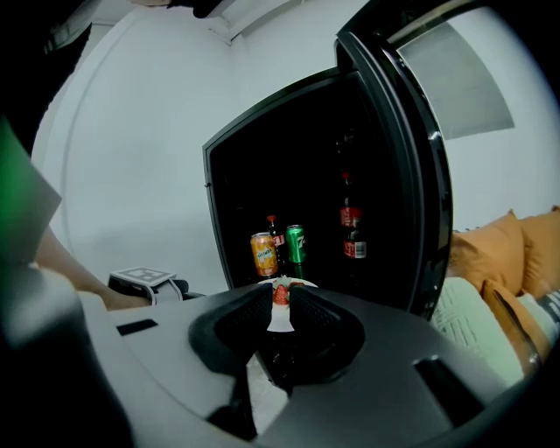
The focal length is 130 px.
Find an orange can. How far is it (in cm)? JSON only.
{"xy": [263, 255], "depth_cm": 33.4}
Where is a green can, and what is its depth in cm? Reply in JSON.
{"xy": [297, 244], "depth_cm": 39.0}
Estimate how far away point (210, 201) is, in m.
0.293
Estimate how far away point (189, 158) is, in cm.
52.8
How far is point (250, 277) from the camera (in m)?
0.351
